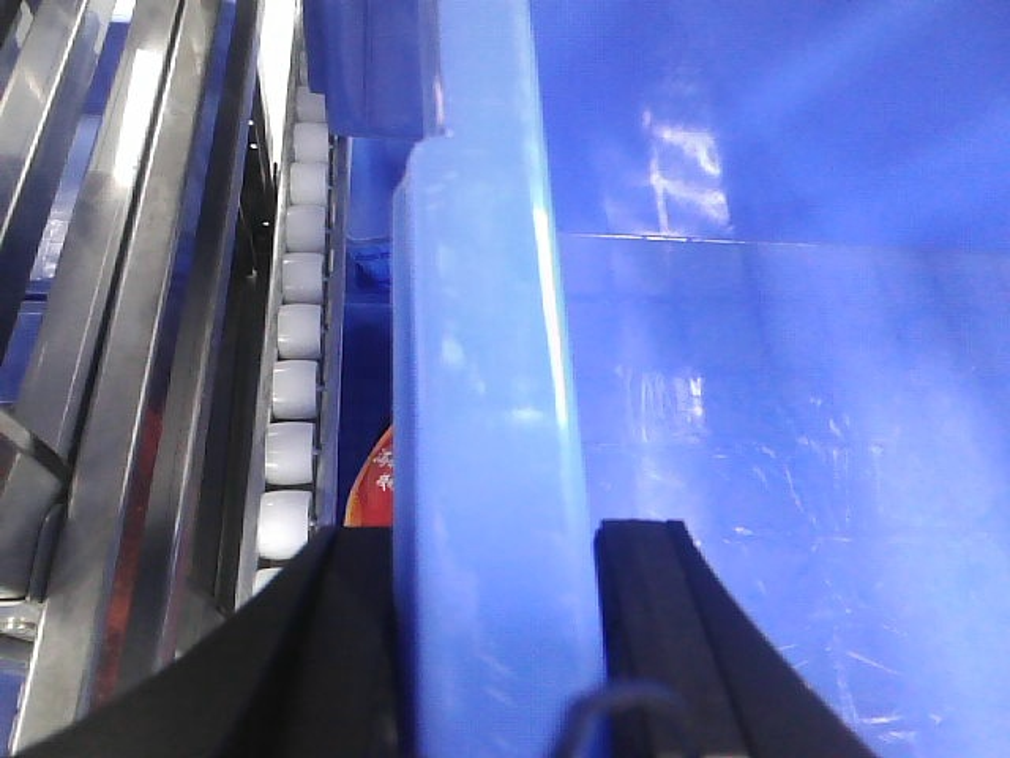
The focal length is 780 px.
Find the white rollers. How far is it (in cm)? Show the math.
Position in the image: (297, 332)
Endpoints: (299, 305), (299, 359)
Size in the image = 359 - 305 = 54 px
True size ~ 2.9 cm
Depth = focal length * true size / size in the image = 780 * 2.9 / 54 = 41.9 cm
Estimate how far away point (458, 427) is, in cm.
8.6
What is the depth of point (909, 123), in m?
0.272
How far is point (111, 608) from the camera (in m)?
0.321
